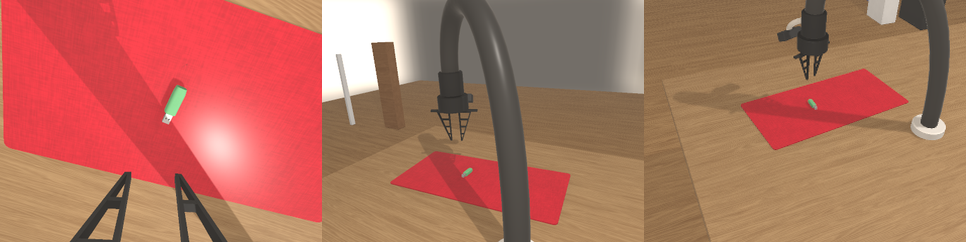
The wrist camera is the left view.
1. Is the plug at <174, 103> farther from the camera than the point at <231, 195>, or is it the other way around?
point at <231, 195>
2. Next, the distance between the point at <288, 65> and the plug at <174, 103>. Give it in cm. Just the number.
12.3
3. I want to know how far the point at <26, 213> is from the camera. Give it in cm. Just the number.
28.1
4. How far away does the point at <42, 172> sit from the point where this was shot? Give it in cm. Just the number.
24.9
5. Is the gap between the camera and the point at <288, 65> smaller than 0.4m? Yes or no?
yes
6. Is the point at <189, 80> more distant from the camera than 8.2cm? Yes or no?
yes
